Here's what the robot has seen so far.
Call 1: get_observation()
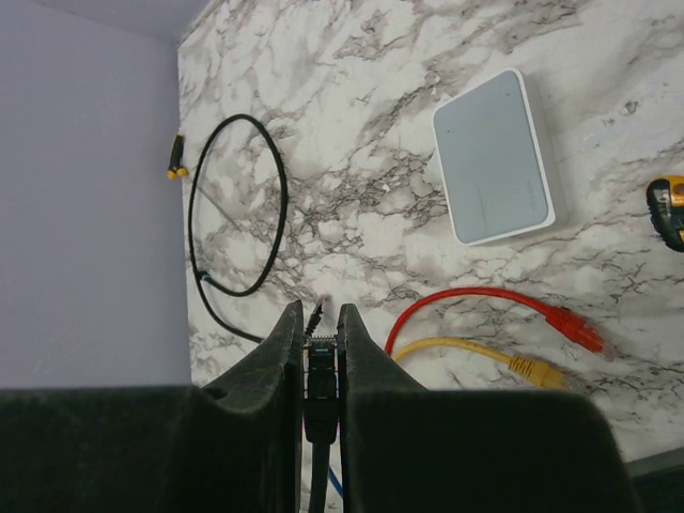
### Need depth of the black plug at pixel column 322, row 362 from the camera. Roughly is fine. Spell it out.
Twelve centimetres

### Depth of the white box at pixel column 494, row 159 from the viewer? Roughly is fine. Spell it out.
Twenty-seven centimetres

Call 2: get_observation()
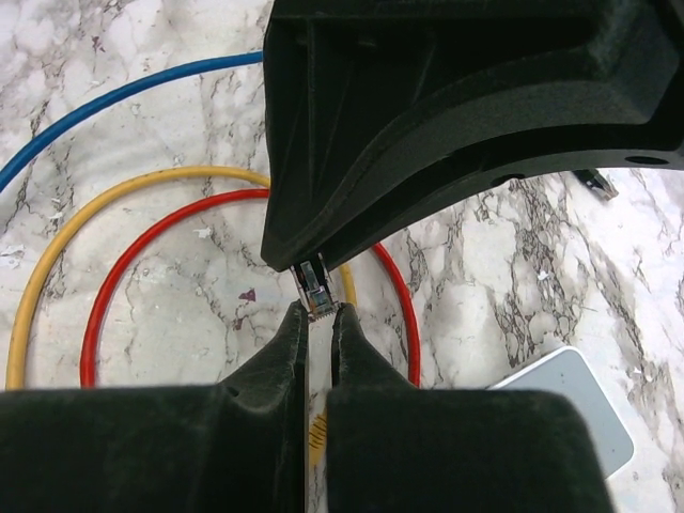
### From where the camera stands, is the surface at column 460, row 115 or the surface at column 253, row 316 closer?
The surface at column 460, row 115

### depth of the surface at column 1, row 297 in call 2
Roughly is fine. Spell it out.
Twenty centimetres

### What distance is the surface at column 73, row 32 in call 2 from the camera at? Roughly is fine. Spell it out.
Twenty-seven centimetres

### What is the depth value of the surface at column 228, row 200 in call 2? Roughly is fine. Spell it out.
Twenty-five centimetres

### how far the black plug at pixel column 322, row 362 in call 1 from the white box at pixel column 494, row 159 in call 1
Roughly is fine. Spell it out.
Twenty centimetres

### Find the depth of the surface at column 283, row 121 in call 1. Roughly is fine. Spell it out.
Forty-eight centimetres

